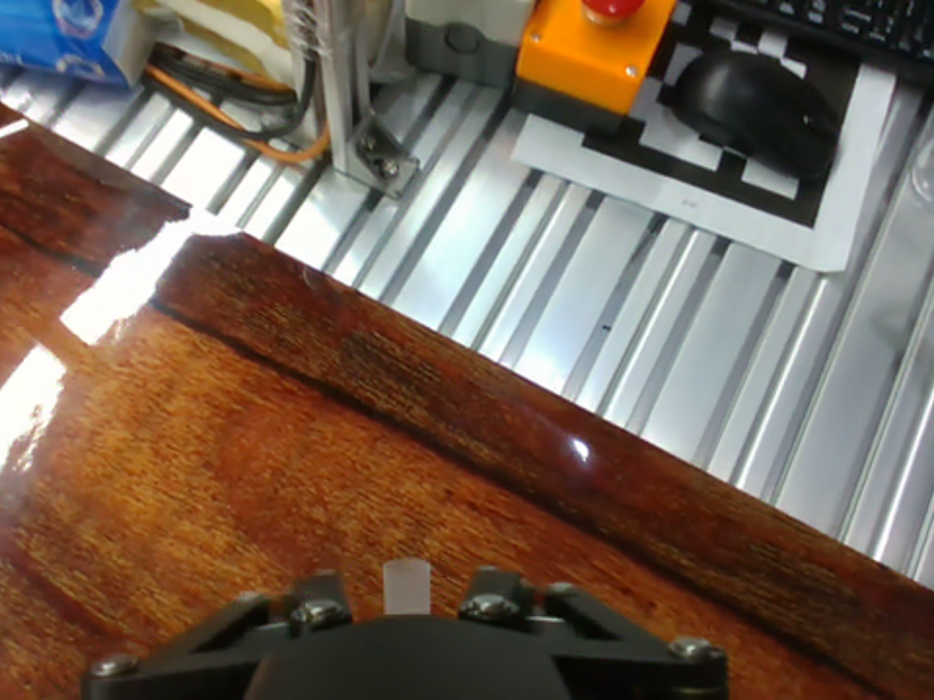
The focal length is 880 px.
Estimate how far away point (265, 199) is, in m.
0.534
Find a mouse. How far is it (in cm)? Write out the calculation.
Location: (754, 107)
Edges: (681, 74), (837, 140)
Size in the image = sqrt((837 - 681)^2 + (140 - 74)^2) = 169 px
Physical size ≈ 10.2 cm
Distance from the camera = focal length * physical size / size in the image = 880 * 10.2 / 169 = 53.1 cm
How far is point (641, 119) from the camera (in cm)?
56.1
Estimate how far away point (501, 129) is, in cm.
55.8
